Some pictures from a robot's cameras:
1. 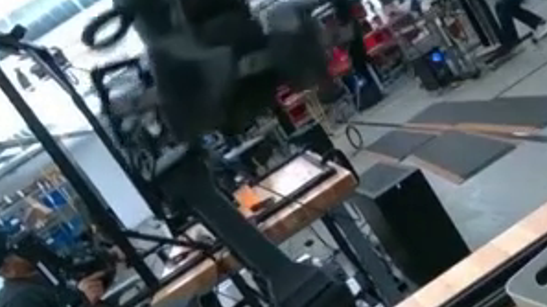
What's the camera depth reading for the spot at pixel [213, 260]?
around 6.4 feet
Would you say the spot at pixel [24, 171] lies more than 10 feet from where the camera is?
yep
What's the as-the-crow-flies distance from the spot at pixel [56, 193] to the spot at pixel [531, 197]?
around 11.6 feet
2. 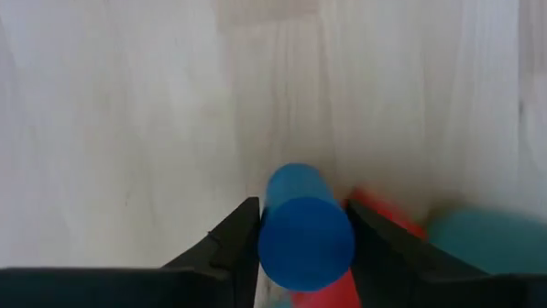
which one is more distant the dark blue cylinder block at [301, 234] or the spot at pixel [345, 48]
the spot at pixel [345, 48]
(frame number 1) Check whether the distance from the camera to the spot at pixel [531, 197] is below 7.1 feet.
nope
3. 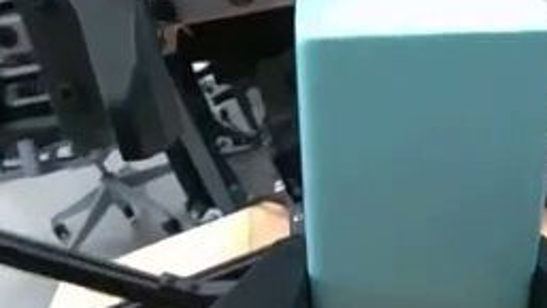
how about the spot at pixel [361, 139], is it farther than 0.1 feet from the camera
yep
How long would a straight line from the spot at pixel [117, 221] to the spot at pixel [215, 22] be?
around 8.3 feet
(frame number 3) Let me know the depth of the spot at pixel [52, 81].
around 0.6 feet
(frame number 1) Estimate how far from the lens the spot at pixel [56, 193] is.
around 15.7 feet
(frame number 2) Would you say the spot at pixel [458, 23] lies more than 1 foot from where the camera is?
nope
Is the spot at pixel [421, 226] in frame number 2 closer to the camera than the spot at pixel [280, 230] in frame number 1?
yep
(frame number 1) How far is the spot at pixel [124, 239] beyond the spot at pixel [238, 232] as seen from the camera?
around 4.4 feet
